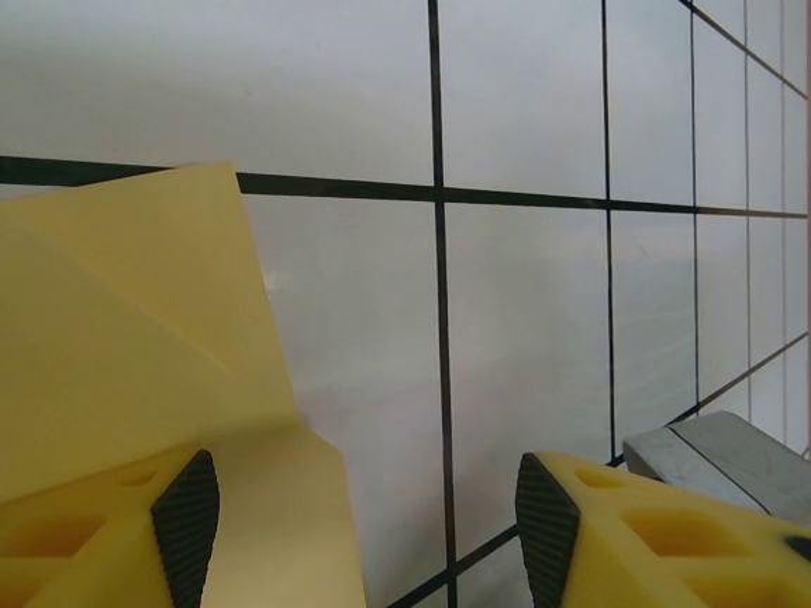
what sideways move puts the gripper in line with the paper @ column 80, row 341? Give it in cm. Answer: 4.2 cm left
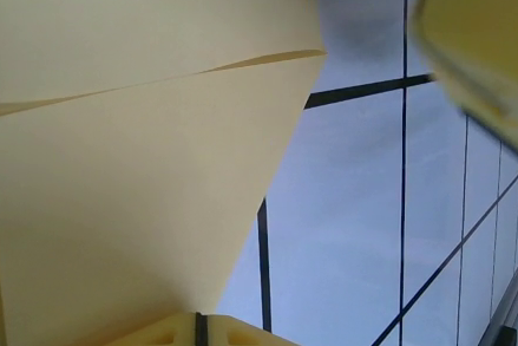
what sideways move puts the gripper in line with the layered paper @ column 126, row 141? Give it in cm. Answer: 1.4 cm left
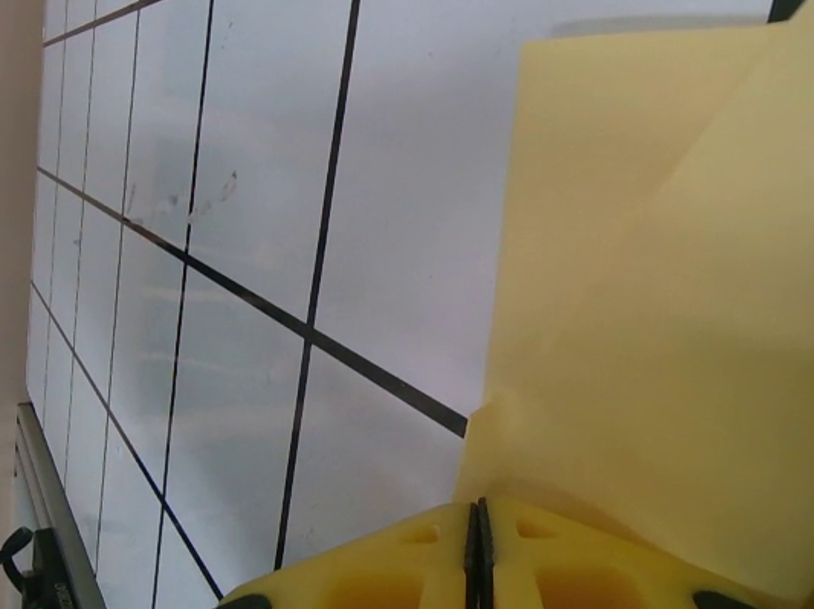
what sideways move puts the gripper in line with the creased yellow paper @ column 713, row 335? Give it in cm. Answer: 2.6 cm right
